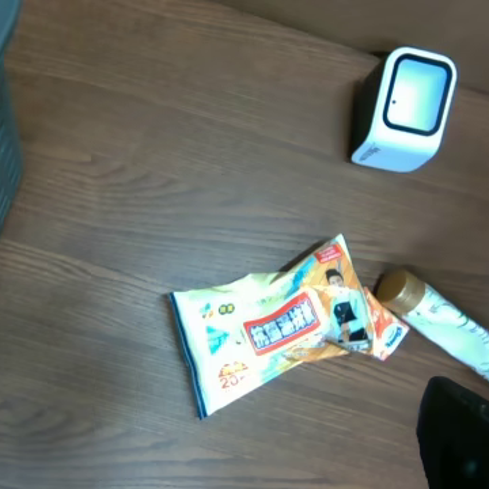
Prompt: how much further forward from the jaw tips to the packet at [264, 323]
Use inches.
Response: About 12.5 inches.

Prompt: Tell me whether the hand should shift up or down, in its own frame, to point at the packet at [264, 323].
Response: It's down.

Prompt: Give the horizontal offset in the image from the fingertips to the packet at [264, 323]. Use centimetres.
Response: 9.0 centimetres to the right or so.

